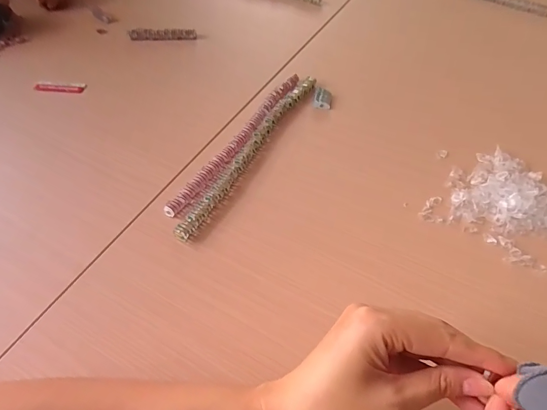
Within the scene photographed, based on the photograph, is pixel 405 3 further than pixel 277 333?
Yes

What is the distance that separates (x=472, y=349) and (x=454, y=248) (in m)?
0.161

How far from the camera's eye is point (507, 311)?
31.2 centimetres

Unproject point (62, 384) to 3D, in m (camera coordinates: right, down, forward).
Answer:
(-0.129, 0.110, 0.227)

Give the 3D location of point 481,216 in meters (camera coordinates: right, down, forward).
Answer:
(0.205, 0.012, 0.367)

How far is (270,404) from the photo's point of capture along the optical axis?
0.212m

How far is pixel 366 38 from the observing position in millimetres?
640

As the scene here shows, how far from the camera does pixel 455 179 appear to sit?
397 mm

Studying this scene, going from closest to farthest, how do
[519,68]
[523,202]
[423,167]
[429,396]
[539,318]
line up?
1. [429,396]
2. [539,318]
3. [523,202]
4. [423,167]
5. [519,68]

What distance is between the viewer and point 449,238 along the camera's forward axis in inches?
14.08

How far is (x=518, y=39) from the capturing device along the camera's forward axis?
0.619 metres

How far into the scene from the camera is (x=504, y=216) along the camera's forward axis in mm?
362

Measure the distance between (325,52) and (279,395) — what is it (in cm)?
54.5

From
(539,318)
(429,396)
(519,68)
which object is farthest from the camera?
(519,68)

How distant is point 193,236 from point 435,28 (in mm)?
567

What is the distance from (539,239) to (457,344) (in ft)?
0.689

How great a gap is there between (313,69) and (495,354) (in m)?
0.497

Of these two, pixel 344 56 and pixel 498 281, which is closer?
pixel 498 281

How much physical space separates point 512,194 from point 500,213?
25mm

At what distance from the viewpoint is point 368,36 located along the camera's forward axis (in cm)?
64.1

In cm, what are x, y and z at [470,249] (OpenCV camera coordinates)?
(18.4, 4.2, 34.9)

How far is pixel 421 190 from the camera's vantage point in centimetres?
39.4

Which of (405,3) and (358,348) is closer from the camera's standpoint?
(358,348)
